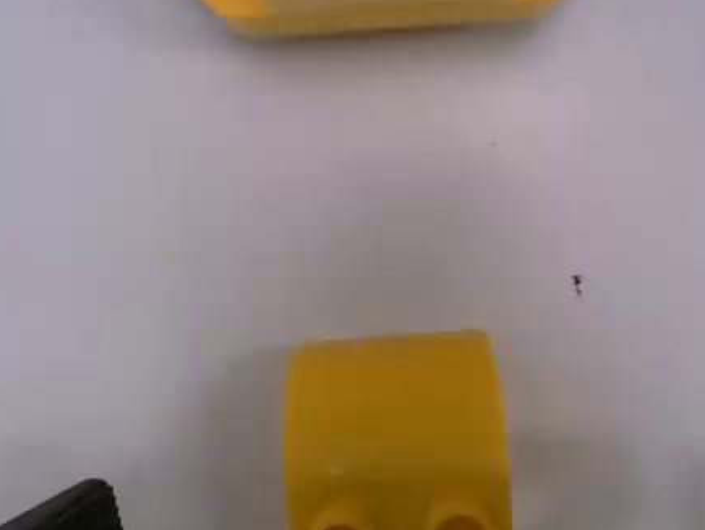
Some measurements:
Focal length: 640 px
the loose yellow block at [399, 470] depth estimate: 8.3 centimetres
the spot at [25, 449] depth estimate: 11.1 centimetres
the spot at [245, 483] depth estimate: 10.9 centimetres
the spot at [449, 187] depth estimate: 10.1 centimetres
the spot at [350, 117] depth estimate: 10.2 centimetres
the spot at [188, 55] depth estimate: 10.3 centimetres
